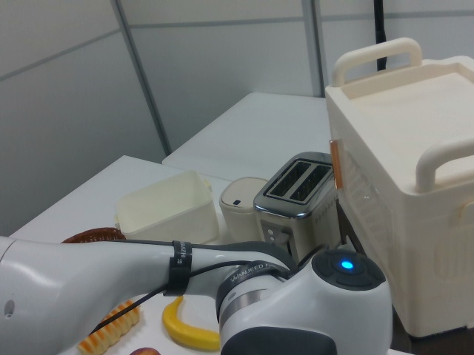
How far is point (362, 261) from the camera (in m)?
0.447
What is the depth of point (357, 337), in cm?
42.5
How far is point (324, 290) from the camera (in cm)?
41.9
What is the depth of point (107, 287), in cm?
44.7
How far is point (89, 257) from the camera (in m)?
0.443
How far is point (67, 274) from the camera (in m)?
0.412
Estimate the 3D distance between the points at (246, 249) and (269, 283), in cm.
7.0
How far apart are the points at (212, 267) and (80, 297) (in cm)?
16.2
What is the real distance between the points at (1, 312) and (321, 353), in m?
0.286
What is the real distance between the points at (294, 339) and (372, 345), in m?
0.078
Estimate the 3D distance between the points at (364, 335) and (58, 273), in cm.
29.0
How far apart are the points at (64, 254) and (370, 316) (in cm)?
29.6
